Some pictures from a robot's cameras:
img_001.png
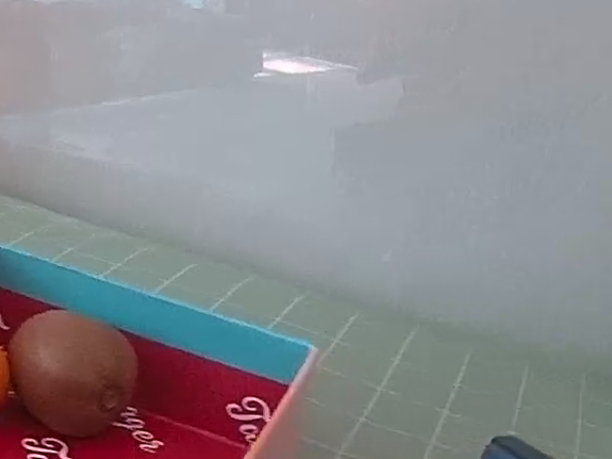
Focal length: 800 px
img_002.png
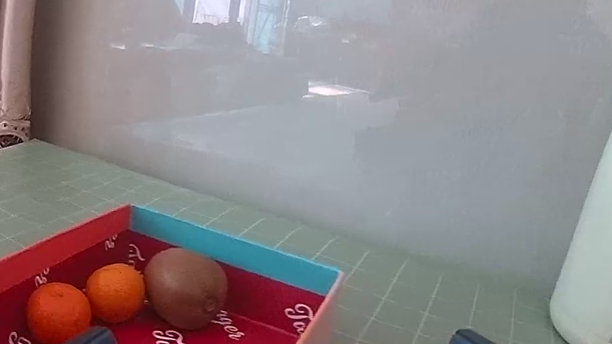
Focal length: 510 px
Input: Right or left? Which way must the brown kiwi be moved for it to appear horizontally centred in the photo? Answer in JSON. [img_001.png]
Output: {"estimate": "right"}
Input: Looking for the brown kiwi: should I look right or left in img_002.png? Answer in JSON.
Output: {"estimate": "left"}
